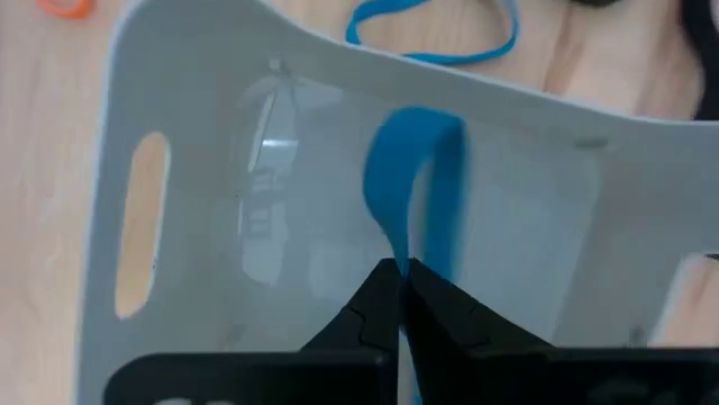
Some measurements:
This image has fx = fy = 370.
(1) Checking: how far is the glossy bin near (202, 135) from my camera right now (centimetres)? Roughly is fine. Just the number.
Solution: 17
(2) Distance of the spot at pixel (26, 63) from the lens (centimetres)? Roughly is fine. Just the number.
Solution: 16
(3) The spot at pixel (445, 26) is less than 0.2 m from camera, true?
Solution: yes
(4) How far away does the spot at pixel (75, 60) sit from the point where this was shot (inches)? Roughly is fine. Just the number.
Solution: 6
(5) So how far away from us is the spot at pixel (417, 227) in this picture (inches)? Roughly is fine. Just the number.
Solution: 7
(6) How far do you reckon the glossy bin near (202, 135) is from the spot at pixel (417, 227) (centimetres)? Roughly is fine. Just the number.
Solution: 11
